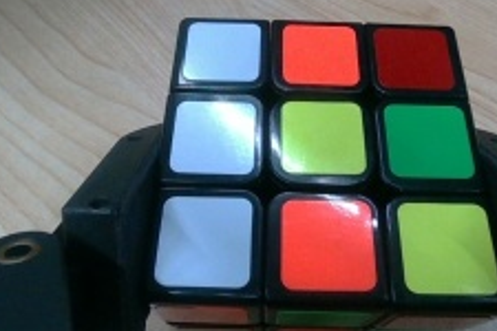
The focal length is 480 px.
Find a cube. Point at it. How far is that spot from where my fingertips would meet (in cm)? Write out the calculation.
Where the fingertips would meet: at (300, 166), depth ≈ 11.2 cm
Cube: at (325, 164), depth ≈ 7.0 cm
Forward = object depth - fingertip depth = 7.0 - 11.2 = -4.2 cm
Right of the fingertips ≈ 0.0 cm
Down from the fingertips ≈ -0.3 cm
Total distance = sqrt(forward^2 + right^2 + down^2) = sqrt((-4.2)^2 + 0.0^2 + (-0.3)^2) = 4.2 cm
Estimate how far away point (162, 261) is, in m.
0.064
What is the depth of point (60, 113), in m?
0.151
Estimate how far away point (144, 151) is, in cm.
7.9
